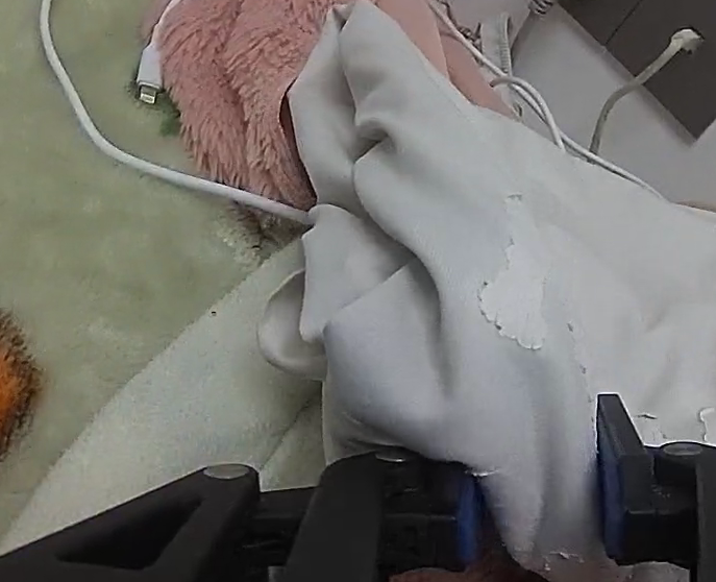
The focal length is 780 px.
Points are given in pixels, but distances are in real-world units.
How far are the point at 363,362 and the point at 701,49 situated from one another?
0.352 m

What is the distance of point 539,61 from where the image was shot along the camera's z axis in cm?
44.7

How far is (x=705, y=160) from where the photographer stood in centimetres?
39.0

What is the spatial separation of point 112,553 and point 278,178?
16.7 cm

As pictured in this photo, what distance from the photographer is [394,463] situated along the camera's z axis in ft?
0.350

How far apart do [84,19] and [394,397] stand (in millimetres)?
230

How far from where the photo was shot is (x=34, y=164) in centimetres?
22.8

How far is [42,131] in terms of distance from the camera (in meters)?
0.237

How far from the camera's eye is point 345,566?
0.078m

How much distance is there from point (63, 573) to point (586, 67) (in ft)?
1.383

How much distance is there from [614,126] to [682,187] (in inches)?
2.15

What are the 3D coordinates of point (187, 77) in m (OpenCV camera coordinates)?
(-0.062, -0.072, 0.260)

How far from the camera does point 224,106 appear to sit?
257 millimetres

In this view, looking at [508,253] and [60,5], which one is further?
[60,5]

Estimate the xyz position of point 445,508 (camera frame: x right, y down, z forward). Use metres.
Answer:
(0.011, 0.029, 0.099)

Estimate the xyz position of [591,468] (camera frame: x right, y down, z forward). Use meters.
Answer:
(0.035, 0.028, 0.115)

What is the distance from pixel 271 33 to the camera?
28.3 centimetres

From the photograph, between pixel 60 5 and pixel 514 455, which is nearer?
pixel 514 455

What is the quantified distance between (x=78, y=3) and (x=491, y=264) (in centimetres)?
23.1

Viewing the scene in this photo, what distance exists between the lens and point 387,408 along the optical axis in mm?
109
